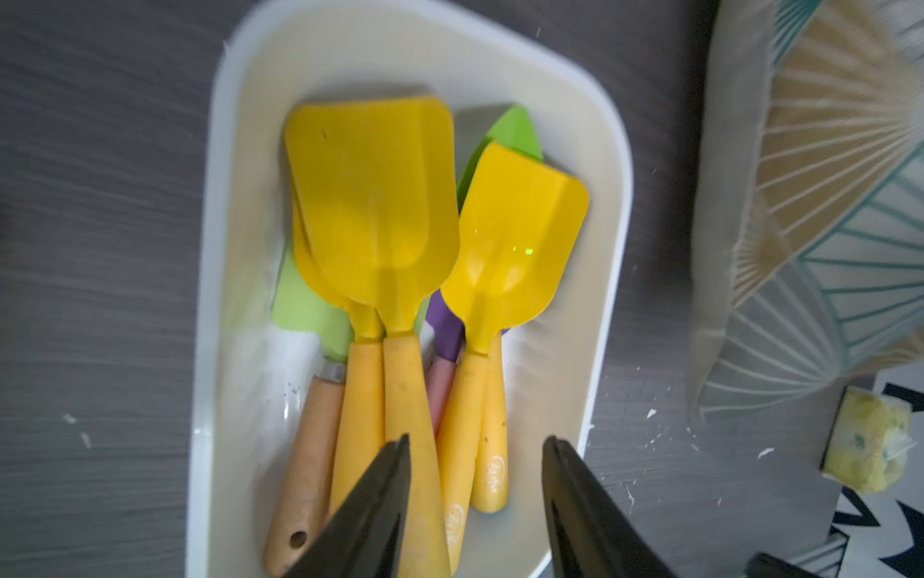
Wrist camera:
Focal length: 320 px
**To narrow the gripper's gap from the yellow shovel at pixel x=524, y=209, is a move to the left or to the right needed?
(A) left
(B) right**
B

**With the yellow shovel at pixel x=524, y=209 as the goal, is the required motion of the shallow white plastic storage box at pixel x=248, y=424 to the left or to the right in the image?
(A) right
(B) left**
A

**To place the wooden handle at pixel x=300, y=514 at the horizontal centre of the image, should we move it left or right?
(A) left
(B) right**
B

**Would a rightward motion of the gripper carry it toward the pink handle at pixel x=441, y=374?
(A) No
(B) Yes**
A

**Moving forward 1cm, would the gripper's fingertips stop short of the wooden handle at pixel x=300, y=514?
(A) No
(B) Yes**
B

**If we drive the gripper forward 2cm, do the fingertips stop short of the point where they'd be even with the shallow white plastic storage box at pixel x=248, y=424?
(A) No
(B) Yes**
B

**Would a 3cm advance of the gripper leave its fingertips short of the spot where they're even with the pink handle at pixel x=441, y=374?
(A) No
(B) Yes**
B

